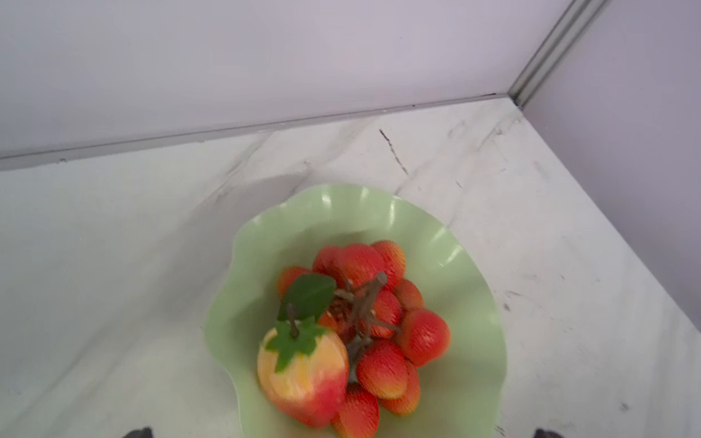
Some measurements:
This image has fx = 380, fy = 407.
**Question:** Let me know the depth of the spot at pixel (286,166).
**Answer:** 412 millimetres

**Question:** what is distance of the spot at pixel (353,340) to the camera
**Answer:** 260 millimetres

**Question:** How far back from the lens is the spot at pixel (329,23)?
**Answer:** 404 millimetres

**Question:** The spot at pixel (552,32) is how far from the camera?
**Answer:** 603 millimetres

